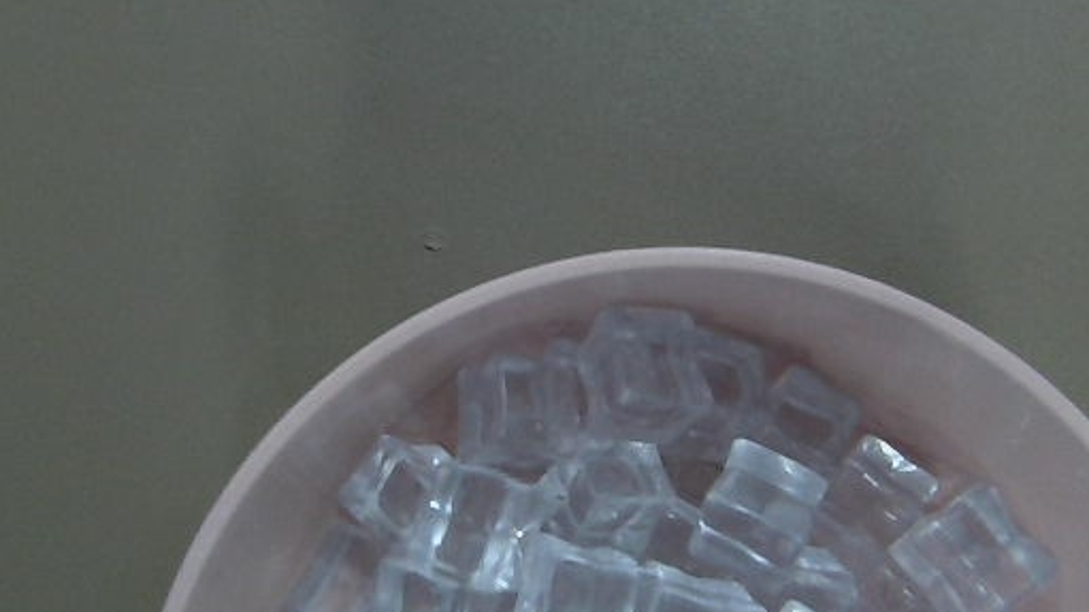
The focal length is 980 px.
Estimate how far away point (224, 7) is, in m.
0.278
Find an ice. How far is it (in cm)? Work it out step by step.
Location: (970, 559)
Opposite edges: (938, 514), (1011, 606)
Size in the image = √((1011 - 938)² + (606 - 514)²) = 117 px
Actual size ≈ 2.6 cm
Distance = focal length × actual size / size in the image = 980 × 2.6 / 117 = 21.8 cm
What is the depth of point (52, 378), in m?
0.278
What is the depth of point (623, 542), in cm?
21.9
